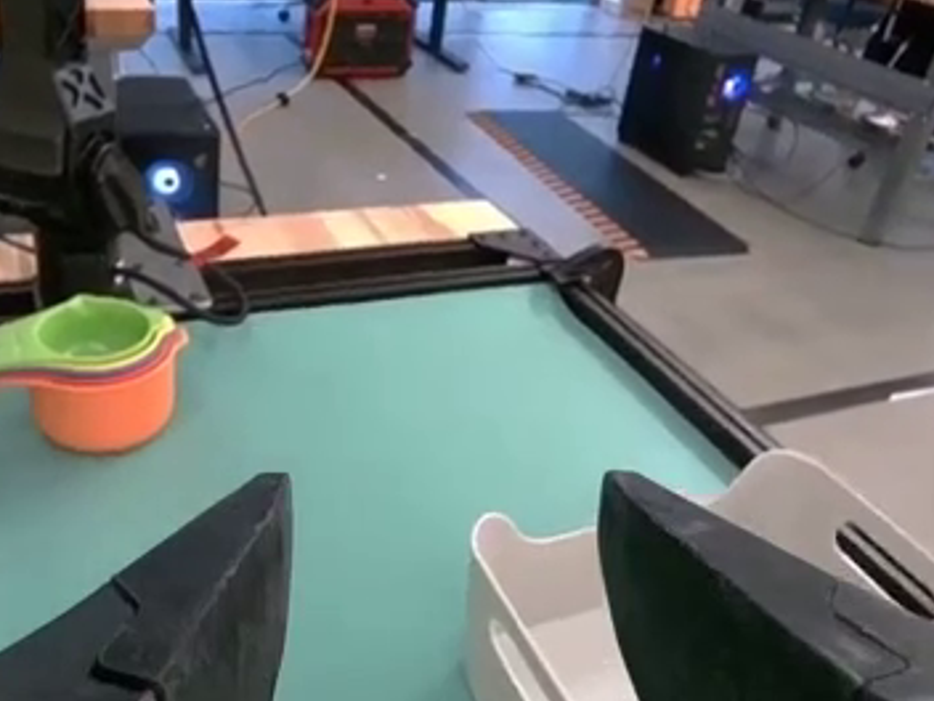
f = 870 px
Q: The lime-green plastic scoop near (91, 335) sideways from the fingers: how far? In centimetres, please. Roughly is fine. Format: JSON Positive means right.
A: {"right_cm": -18}
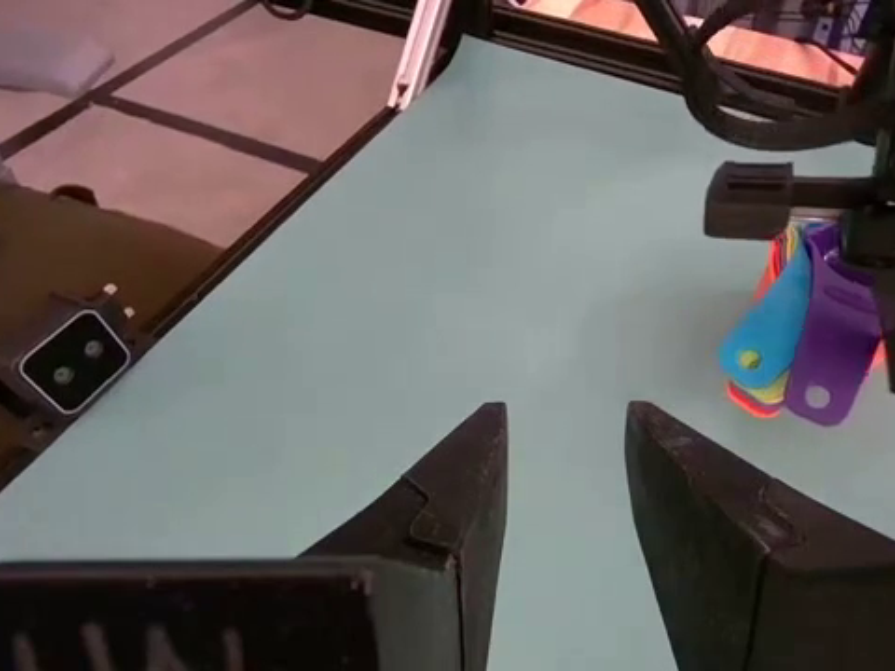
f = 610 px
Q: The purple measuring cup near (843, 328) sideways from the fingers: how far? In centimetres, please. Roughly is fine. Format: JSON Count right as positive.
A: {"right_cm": 14}
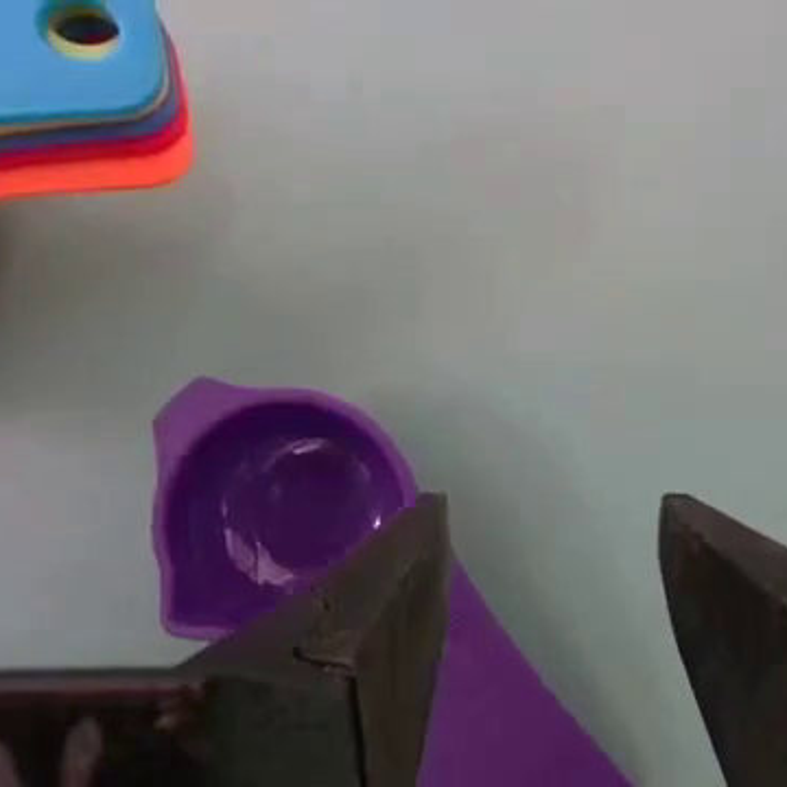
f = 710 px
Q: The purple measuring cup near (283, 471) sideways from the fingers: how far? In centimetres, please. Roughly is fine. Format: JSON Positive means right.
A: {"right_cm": -6}
